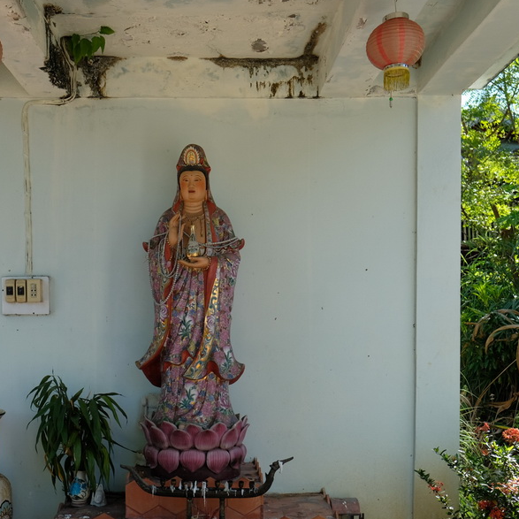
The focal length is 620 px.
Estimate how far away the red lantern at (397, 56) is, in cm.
301.2
